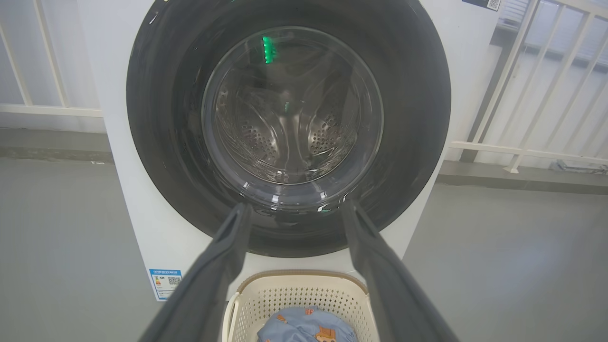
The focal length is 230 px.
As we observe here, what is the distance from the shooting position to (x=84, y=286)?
56.1 cm

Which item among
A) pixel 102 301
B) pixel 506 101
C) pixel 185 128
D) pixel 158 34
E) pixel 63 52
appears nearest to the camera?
pixel 158 34

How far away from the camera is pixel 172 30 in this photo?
10.82 inches

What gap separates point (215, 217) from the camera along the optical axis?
0.409 m

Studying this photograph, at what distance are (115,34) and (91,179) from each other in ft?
3.128

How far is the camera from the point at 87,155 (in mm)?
1007

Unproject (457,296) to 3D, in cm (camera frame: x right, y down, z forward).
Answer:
(44.0, 37.6, 65.1)

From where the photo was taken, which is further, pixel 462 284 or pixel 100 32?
pixel 462 284

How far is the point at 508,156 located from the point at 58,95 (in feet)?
7.213

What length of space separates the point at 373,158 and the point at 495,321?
600 mm

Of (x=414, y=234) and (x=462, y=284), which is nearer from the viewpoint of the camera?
(x=462, y=284)

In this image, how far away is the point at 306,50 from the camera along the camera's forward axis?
337 millimetres

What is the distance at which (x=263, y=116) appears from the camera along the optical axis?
40.6cm

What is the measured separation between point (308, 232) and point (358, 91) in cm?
25.8

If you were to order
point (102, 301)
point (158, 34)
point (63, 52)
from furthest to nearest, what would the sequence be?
point (63, 52), point (102, 301), point (158, 34)

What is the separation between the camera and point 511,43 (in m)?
1.011

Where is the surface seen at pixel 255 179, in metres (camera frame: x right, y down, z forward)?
(-0.088, 0.029, 0.443)

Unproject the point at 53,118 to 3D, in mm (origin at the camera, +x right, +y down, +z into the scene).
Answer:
(-1131, -205, 1020)

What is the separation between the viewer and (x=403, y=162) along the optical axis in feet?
1.260

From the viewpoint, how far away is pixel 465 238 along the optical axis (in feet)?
2.909

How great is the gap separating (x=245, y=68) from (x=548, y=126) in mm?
1532

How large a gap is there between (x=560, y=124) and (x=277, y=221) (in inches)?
60.25

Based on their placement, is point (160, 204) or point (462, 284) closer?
point (160, 204)
